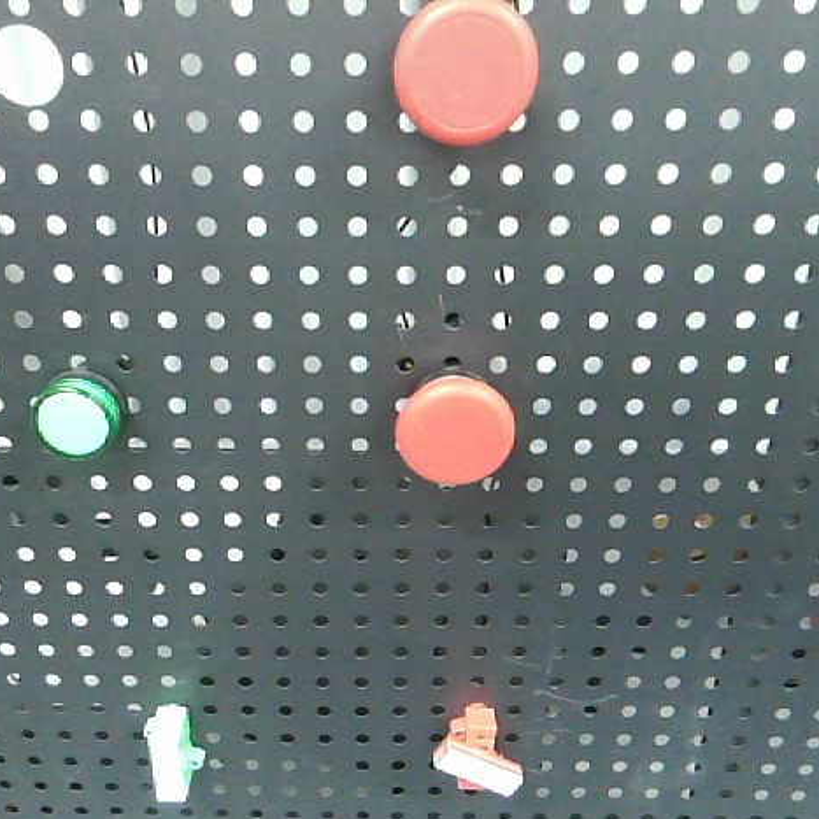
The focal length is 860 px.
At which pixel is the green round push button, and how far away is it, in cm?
(72, 416), 28.7 cm
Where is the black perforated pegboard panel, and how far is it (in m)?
(690, 590), 0.335 m
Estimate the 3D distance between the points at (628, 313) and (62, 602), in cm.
23.9
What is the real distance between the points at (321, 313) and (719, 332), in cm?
13.2
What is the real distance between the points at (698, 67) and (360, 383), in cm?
14.1
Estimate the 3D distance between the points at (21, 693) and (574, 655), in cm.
23.0
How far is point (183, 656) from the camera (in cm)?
35.0
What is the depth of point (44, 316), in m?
0.29
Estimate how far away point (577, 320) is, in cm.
28.3
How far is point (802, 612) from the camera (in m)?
0.34
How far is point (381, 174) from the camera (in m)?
0.26
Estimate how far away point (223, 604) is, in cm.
33.8
